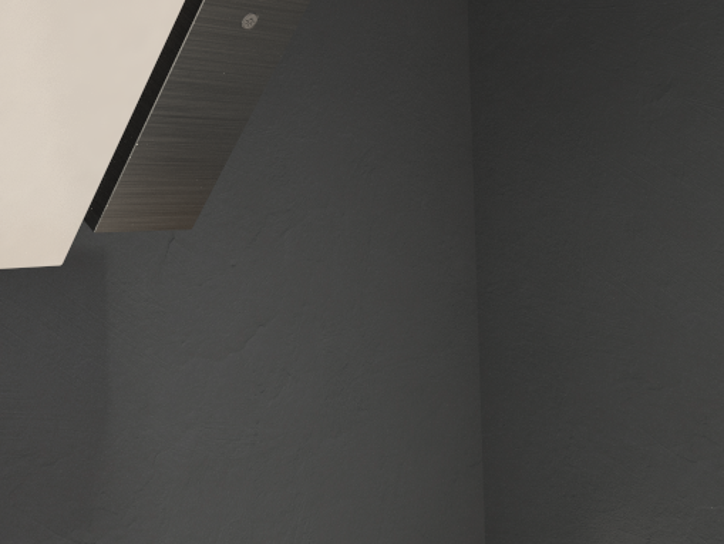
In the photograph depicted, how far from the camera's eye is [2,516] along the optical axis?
2.58 ft

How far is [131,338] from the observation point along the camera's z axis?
0.87 meters

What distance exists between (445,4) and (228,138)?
465 millimetres

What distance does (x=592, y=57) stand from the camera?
112 cm

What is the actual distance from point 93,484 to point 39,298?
5.3 inches

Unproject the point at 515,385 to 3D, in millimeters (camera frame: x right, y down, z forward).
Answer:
(142, 105, 1182)

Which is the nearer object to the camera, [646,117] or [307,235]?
[307,235]

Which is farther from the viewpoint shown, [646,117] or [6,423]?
[646,117]

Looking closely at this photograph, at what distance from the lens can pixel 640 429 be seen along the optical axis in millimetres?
1106

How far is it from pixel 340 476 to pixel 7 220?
1.48 ft

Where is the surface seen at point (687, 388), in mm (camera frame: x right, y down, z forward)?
(272, 98, 1077)

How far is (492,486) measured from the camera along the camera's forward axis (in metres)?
1.20

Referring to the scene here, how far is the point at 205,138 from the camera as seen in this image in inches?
29.5

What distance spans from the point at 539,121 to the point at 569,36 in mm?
79

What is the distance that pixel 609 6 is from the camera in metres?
1.11

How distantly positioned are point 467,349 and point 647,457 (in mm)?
193

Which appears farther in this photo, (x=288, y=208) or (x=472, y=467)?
(x=472, y=467)

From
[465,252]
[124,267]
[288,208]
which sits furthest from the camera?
[465,252]

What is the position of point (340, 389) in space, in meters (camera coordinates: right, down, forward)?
(-0.02, 0.10, 1.05)

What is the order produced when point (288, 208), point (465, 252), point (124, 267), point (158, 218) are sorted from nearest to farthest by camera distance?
point (158, 218) → point (124, 267) → point (288, 208) → point (465, 252)

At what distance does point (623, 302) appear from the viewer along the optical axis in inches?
43.7

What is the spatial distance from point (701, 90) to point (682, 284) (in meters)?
0.16

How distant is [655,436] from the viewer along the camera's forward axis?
1098 mm
